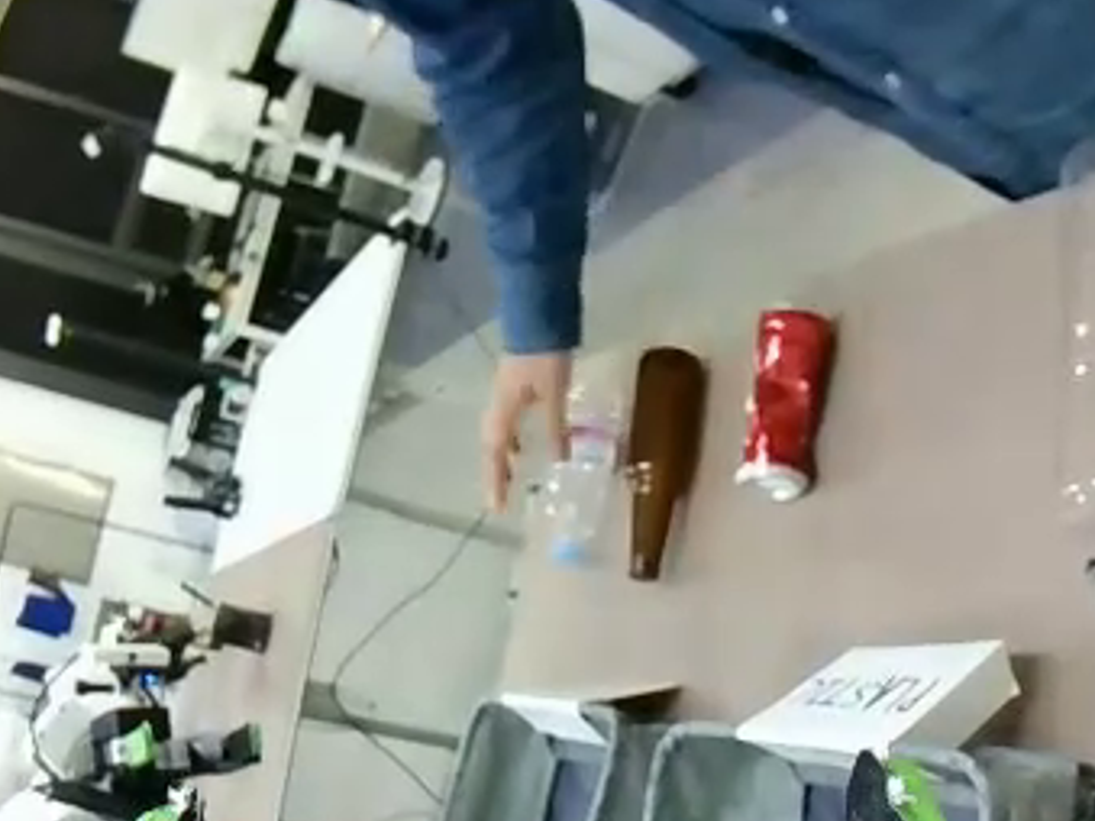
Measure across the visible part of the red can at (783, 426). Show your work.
True span ≈ 13.7 cm
Edges: (774, 499), (799, 307)
Apparent span = √((799 − 774)² + (499 − 307)²) = 194 px
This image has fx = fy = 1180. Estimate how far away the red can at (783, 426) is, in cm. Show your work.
Distance = focal length × true span ÷ apparent span = 1180 × 13.7 ÷ 194 = 83.3 cm
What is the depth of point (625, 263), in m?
3.058
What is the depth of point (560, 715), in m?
0.884
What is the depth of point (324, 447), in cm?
213.3
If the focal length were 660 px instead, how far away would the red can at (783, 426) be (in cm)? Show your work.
Distance = focal length × true span ÷ apparent span = 660 × 13.7 ÷ 194 = 46.6 cm
